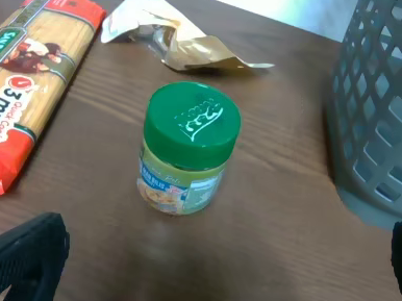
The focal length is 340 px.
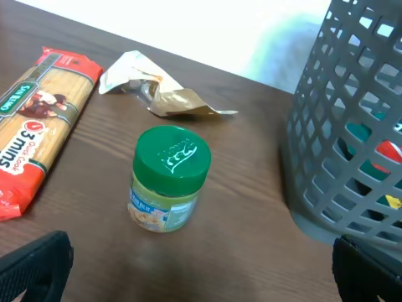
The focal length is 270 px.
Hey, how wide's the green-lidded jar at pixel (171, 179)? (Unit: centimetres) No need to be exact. 6 centimetres
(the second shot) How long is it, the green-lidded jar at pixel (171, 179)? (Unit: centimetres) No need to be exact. 10 centimetres
